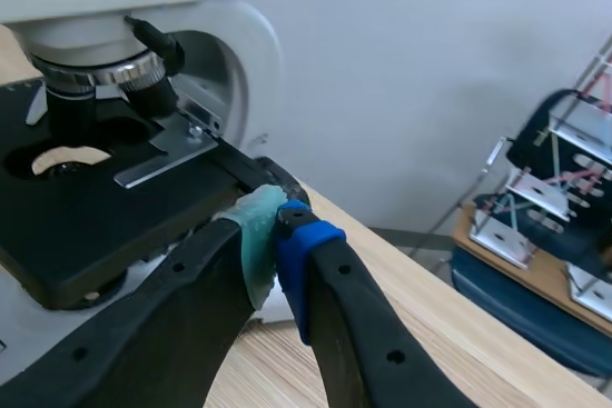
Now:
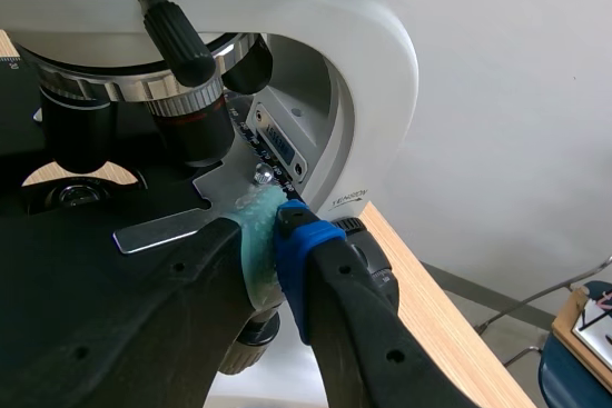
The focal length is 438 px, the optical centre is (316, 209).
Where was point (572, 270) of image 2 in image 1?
[458, 191]
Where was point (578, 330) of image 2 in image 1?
[473, 236]
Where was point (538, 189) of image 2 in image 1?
[414, 131]
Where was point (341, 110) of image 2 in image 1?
[237, 77]
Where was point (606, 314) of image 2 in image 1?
[490, 216]
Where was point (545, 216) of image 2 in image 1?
[427, 152]
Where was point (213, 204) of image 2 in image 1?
[168, 152]
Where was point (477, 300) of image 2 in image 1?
[394, 242]
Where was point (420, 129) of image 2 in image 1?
[302, 102]
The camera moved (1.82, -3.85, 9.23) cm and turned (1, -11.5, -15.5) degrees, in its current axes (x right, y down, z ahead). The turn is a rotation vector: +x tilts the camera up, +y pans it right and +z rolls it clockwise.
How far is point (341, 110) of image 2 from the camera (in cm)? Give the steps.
Match in image 1: (237, 77)
Lens distortion: small
Corrected for the turn = (237, 77) rotated by (-1, 11.5, 15.5) degrees = (361, 82)
Disparity in y = 82 - 110 = -28 px
Pixels from centre = 82 - 209 = -127 px
Depth = (focal length * move down - pixels from centre * move ahead) / disparity = (438 * (-3.85) - (-127) * 9.23) / (-28) = (-1686.3 - (-1172.21)) / (-28) = -514.09 / (-28) = 18.4 cm
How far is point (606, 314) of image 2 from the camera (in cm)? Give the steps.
Match in image 1: (490, 216)
Lens distortion: small
Corrected for the turn = (490, 216) rotated by (-1, 11.5, 15.5) degrees = (591, 289)
Disparity in y = 289 - 314 = -25 px
Pixels from centre = 289 - 209 = 80 px
Depth = (focal length * move down - pixels from centre * move ahead) / disparity = (438 * (-3.85) - 80 * 9.23) / (-25) = (-1686.3 - 738.4) / (-25) = -2424.7 / (-25) = 97.0 cm
